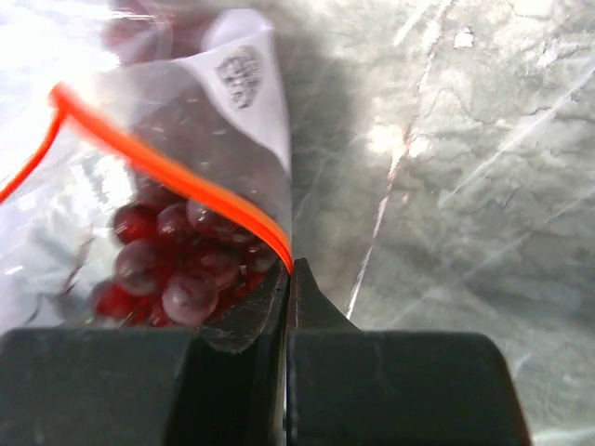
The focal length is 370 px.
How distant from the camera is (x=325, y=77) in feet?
0.494

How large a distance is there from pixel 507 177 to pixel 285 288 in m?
0.087

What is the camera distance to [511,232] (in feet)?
0.442

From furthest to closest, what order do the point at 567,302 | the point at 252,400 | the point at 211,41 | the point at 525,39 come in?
the point at 211,41 > the point at 567,302 > the point at 525,39 > the point at 252,400

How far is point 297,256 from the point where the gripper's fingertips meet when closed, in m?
0.050

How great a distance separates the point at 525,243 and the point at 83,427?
5.70 inches

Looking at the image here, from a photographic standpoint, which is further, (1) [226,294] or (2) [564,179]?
(1) [226,294]

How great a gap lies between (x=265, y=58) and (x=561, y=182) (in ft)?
0.383

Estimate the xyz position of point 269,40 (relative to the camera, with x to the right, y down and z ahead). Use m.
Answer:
(-0.015, -0.075, 0.150)

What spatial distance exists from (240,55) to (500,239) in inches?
4.77

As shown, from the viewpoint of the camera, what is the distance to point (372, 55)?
0.450 feet

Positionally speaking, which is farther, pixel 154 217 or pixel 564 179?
pixel 154 217

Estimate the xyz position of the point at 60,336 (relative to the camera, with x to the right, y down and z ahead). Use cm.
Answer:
(-2.3, 1.1, 3.4)

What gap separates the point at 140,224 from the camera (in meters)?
0.150

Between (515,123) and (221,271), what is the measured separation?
116 millimetres

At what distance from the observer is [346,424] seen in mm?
29

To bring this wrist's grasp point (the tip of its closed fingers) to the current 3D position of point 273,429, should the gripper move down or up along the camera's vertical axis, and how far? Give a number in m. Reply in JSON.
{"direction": "down", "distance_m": 0.026}

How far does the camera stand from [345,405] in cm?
3.0

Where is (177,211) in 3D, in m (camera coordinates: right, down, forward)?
(-0.050, -0.004, 0.144)

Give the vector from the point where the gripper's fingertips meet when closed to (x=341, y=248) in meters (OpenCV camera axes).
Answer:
(0.024, -0.005, 0.032)

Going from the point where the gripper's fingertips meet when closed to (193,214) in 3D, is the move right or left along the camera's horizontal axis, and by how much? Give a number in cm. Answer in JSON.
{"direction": "left", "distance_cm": 3.6}

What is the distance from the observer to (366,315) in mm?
189

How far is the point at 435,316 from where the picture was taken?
0.547ft

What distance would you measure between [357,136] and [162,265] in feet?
0.305

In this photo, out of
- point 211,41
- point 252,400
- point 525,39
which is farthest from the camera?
point 211,41

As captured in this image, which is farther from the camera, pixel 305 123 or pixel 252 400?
pixel 305 123

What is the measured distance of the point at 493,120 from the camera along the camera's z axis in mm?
124
